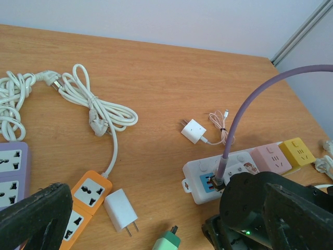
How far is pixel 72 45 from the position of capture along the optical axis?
1.708 feet

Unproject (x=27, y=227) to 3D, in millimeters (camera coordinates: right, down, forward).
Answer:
(-46, 35, 68)

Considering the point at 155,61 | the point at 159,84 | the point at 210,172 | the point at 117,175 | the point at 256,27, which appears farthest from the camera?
the point at 256,27

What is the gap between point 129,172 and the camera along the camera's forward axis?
379 millimetres

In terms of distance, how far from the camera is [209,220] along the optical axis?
0.293 m

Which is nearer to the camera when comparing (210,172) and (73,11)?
(210,172)

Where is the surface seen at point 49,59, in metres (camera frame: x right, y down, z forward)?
(-0.270, -0.149, 0.471)

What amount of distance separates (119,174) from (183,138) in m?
0.169

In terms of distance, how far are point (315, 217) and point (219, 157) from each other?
37.6 cm

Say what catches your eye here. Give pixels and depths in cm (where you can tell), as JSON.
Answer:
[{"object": "coiled white cord", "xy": [89, 104]}, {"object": "small charger", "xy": [192, 130], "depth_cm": 45.1}, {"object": "white charger", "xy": [122, 211], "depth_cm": 29.2}, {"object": "orange strip", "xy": [86, 200], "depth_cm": 30.1}]

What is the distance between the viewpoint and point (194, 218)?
36.8 centimetres

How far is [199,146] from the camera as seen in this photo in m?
0.466

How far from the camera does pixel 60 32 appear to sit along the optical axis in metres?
0.535

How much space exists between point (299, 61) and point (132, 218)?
0.846m

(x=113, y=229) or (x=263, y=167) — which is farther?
(x=263, y=167)

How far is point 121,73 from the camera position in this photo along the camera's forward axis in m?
0.521

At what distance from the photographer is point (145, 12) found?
0.559 m

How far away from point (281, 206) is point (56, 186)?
0.302 feet
